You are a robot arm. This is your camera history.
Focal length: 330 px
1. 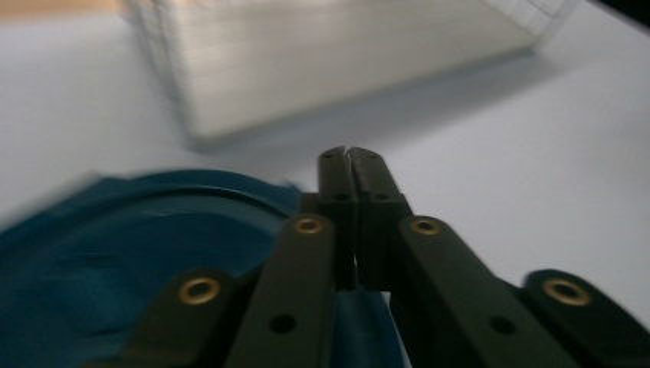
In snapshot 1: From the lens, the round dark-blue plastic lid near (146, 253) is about 0.11 m away.
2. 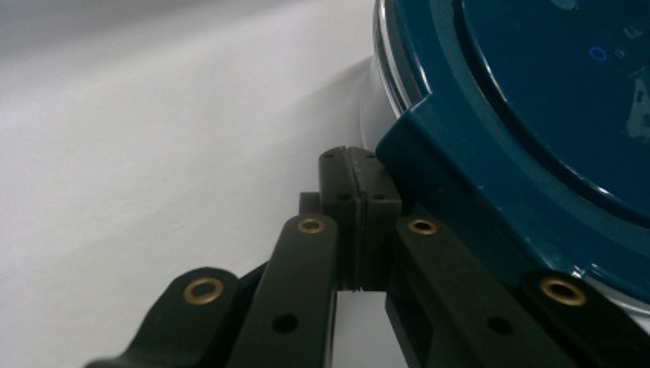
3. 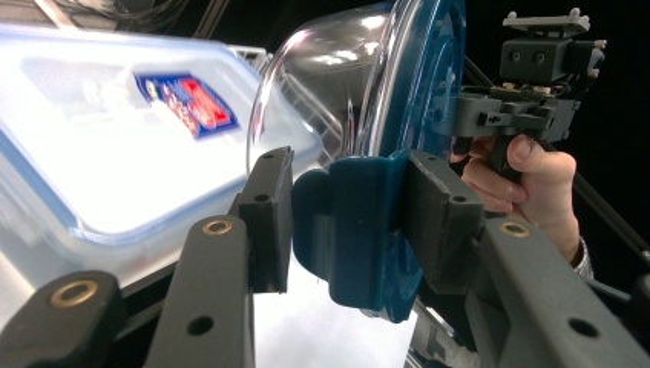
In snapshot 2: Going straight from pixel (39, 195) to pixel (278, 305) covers 0.10 m.
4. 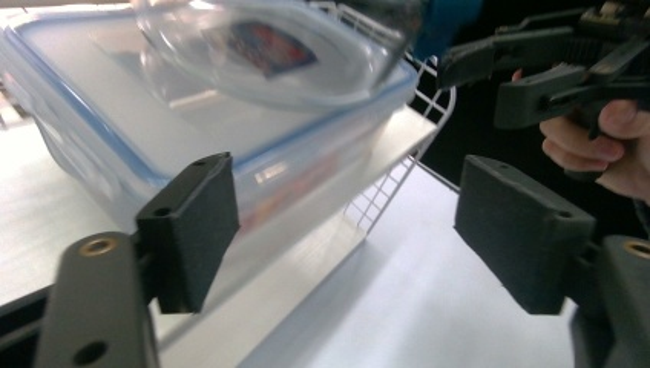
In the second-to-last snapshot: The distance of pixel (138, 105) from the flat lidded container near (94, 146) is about 0.04 m.
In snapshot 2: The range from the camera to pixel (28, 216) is 0.10 m.
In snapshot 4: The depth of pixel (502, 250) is 0.09 m.
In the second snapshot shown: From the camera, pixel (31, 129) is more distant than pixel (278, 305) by 0.06 m.
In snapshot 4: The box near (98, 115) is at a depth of 0.12 m.
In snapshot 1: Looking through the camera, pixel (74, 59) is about 0.25 m away.
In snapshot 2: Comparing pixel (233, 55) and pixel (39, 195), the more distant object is pixel (233, 55).
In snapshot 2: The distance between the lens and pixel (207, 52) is 0.14 m.
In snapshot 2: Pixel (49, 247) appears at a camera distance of 0.10 m.
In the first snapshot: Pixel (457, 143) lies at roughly 0.27 m from the camera.
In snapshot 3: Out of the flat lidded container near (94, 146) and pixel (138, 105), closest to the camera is the flat lidded container near (94, 146).
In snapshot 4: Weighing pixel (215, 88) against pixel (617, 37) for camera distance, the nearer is pixel (215, 88).
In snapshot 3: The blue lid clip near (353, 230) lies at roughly 0.10 m from the camera.
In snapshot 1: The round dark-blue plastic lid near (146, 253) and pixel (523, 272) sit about 0.21 m from each other.
